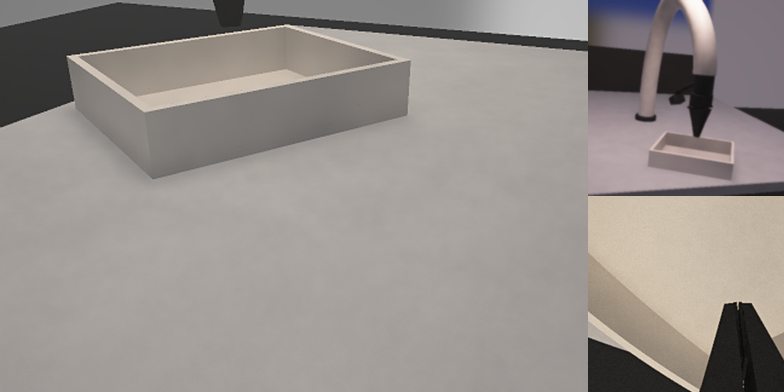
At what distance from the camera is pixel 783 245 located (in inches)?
6.39

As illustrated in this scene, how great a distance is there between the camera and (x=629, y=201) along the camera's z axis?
0.15m

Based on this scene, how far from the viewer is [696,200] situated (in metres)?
0.15

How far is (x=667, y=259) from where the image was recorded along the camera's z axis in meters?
0.18

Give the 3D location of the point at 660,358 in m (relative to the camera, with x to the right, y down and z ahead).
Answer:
(-0.019, 0.048, 0.189)

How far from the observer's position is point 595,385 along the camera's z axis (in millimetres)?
2013

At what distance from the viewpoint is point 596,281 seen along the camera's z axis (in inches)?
6.86

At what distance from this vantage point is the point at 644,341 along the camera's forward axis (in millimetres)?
184

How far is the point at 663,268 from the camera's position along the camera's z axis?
0.601 ft

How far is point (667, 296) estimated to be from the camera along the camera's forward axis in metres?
0.20
